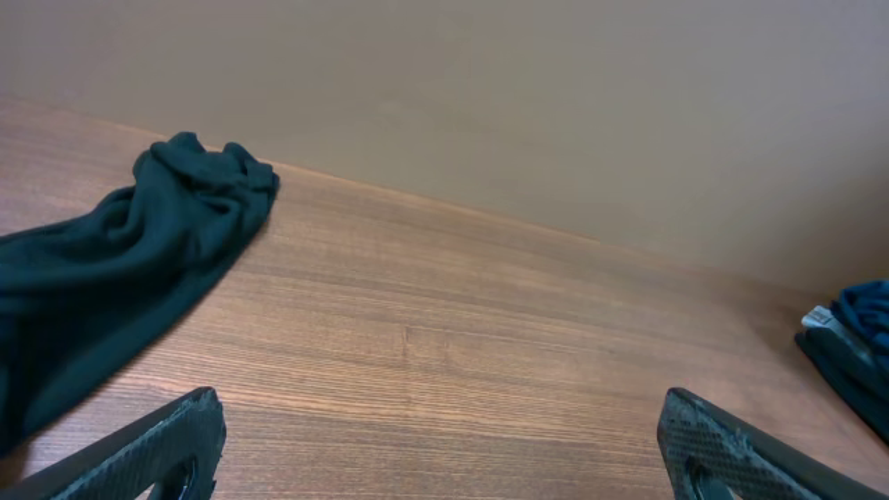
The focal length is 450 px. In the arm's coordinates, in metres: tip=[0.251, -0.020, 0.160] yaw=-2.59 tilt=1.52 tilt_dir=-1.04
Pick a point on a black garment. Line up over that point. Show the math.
Black garment: at (109, 271)
Where the gripper would land: below the picture
Offset right in the picture ≈ -0.176 m
Offset up in the picture ≈ 0.168 m
Picture right, in the arm's axes = (cos(yaw), sin(yaw)) = (cos(-2.59), sin(-2.59)) = (-0.852, -0.524)
Picture up, in the arm's axes = (-sin(yaw), cos(yaw)) = (0.524, -0.852)
Move = offset right × picture right + offset up × picture up = -0.176 × (-0.852, -0.524) + 0.168 × (0.524, -0.852) = (0.238, -0.051) m
Goal = tip + move = (0.251, -0.020) + (0.238, -0.051) = (0.489, -0.071) m
Length of the move = √(0.238² + (-0.051)²) = 0.243 m
Lined up before the move (within 0.02 m)? 0.243 ≥ 0.02, so no
